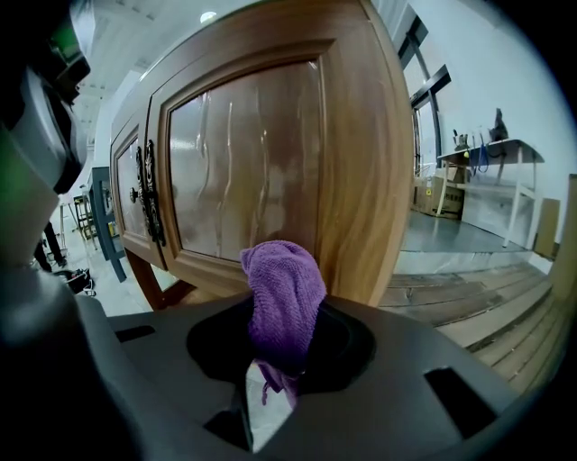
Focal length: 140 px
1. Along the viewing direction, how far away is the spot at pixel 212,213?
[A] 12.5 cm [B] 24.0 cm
A
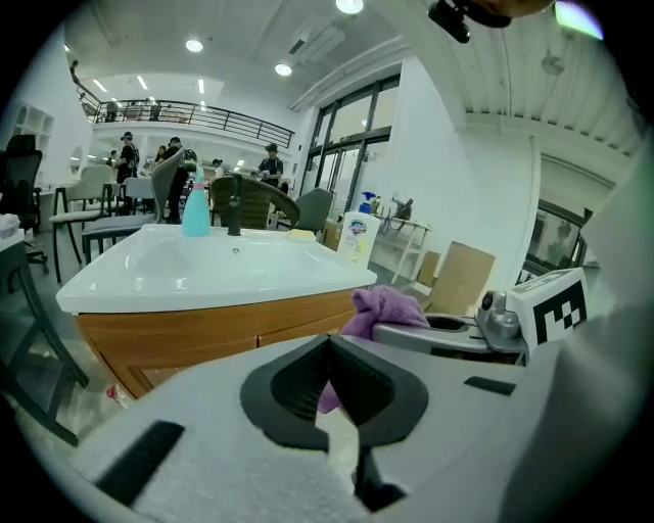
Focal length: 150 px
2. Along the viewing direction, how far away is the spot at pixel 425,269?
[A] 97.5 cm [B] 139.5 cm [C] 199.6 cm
C
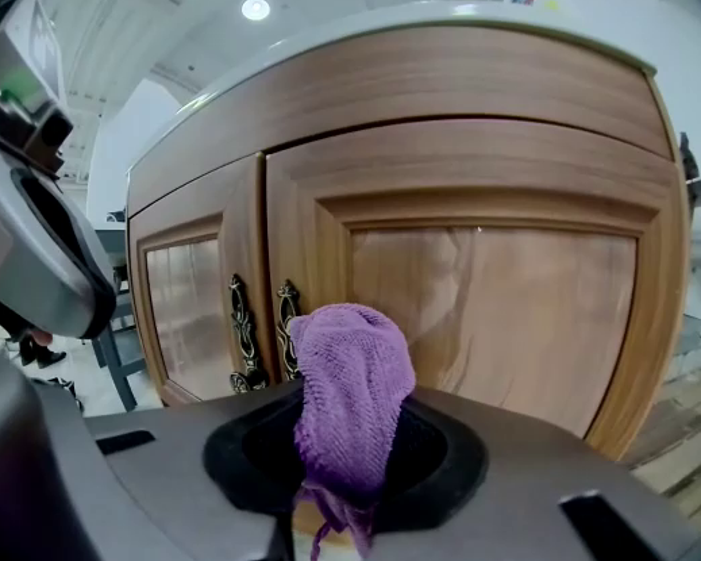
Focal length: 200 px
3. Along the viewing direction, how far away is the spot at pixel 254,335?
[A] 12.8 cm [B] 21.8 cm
A
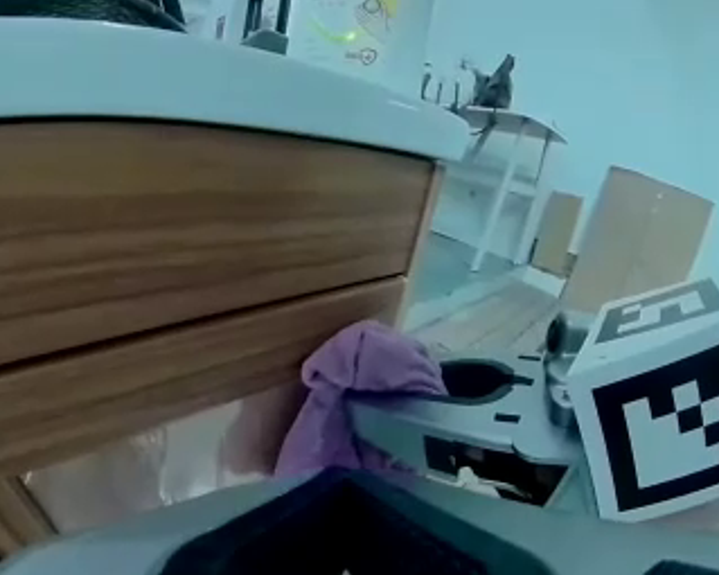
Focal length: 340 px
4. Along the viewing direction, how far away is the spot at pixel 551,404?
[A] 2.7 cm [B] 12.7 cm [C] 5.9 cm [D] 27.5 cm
B
